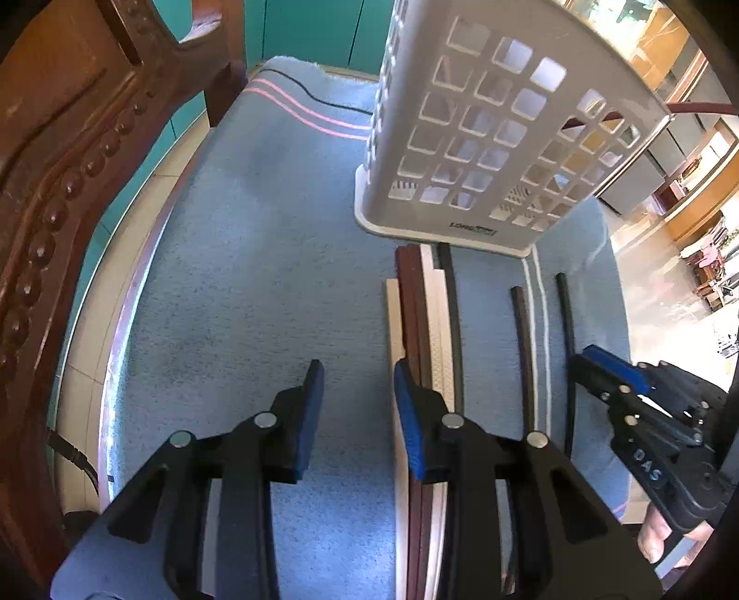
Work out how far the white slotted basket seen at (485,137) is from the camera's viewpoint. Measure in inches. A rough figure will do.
Around 4 in.

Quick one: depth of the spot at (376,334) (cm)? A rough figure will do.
Around 14 cm.

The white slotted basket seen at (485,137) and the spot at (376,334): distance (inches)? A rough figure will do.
Around 4 in.

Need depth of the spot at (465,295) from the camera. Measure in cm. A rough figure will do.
Around 16 cm.

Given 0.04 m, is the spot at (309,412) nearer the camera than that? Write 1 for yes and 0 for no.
0

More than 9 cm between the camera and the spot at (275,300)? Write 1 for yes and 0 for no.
1

